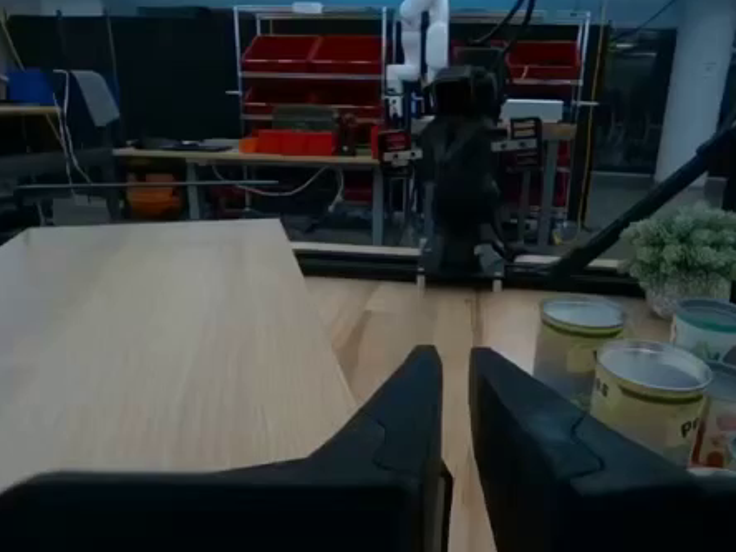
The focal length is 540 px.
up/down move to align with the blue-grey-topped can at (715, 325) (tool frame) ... down 13.2cm
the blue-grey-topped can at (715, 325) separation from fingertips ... 41.9cm
